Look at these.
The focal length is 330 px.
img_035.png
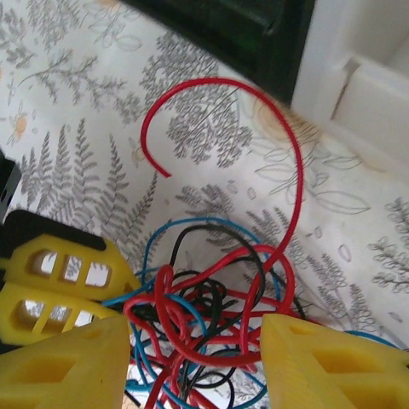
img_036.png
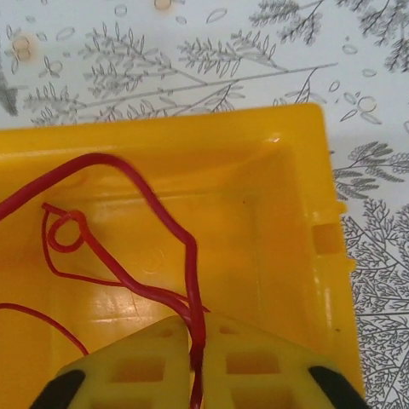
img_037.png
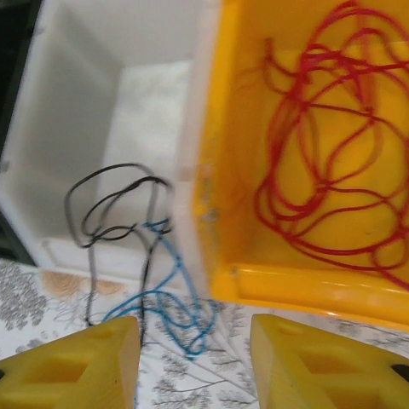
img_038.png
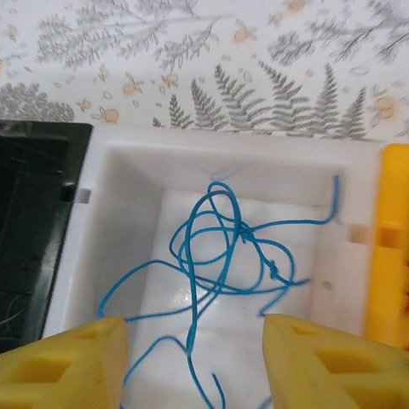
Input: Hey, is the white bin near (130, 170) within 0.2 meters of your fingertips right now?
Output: yes
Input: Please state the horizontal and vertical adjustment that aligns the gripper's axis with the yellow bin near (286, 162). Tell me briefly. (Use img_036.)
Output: That's 0.023 meters right and 0.046 meters up.
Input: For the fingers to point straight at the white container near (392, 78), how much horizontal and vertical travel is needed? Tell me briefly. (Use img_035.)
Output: You'd go 0.054 meters right and 0.065 meters up.
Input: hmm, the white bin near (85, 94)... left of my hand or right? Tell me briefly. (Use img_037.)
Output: Left, I think.
